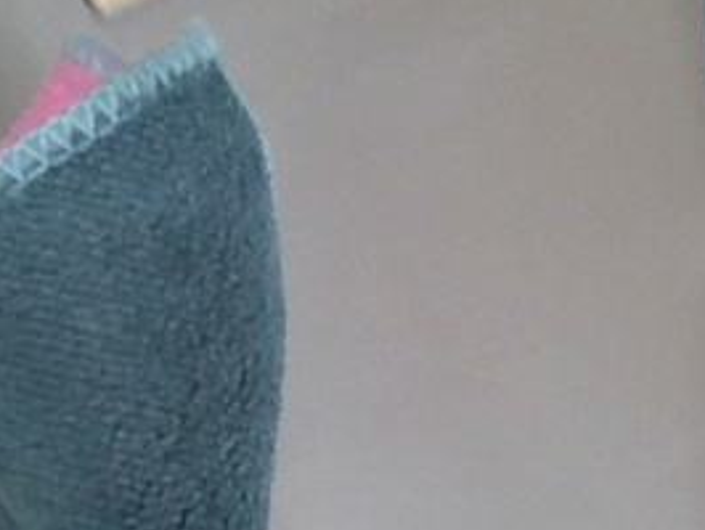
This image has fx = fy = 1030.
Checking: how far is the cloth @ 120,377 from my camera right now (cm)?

Approx. 12.8 centimetres

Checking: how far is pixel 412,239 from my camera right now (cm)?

Approx. 64.3 centimetres

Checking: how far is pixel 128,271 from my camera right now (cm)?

Approx. 12.7 centimetres

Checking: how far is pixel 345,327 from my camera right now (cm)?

Approx. 64.2 centimetres

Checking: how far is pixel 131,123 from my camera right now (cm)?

Approx. 12.5 centimetres

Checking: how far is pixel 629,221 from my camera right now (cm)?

Approx. 73.4 centimetres

